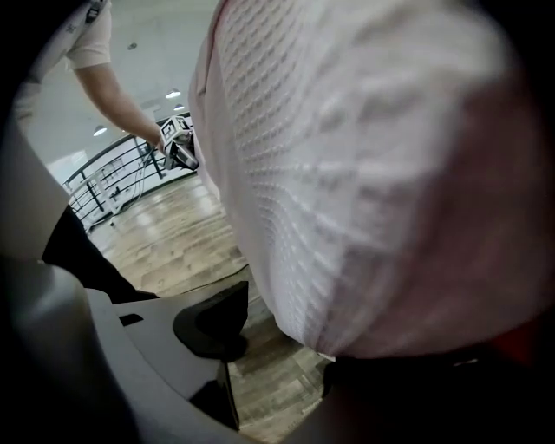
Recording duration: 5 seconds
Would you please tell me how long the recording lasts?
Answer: The recording lasts 5 seconds.
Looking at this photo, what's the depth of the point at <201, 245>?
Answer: Around 33.4 inches
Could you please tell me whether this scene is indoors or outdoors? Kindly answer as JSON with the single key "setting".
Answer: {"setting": "indoors"}
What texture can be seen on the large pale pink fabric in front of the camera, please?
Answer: The pale pink fabric has a textured pattern of small raised bumps or dimples.
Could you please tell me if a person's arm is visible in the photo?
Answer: Yes, a person's arm is visible at the upper left.
